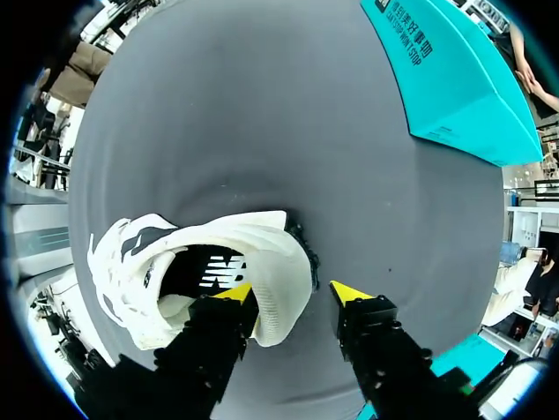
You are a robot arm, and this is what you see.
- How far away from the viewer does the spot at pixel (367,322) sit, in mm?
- The depth is 65 mm.
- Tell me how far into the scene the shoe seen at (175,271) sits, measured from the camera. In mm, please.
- It's about 144 mm away.
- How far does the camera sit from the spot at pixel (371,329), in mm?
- The camera is 62 mm from the spot at pixel (371,329).
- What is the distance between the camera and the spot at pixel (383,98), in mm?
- Somewhere near 178 mm.
